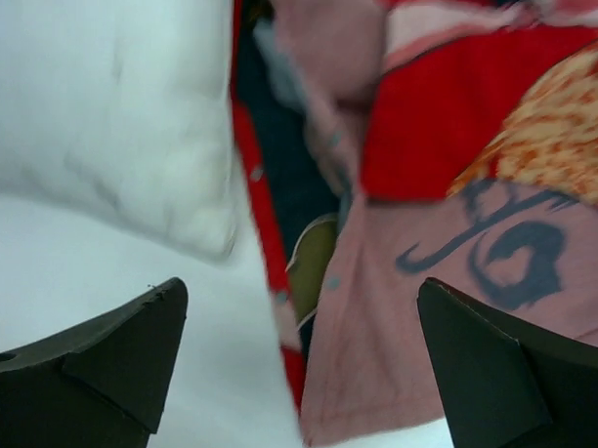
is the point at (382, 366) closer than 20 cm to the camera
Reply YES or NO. NO
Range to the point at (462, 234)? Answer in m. 0.341 m
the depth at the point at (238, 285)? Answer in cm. 34.4 cm
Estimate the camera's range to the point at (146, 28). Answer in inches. 12.6 in
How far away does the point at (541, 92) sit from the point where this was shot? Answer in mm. 327 mm
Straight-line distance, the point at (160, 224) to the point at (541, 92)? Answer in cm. 36.1 cm
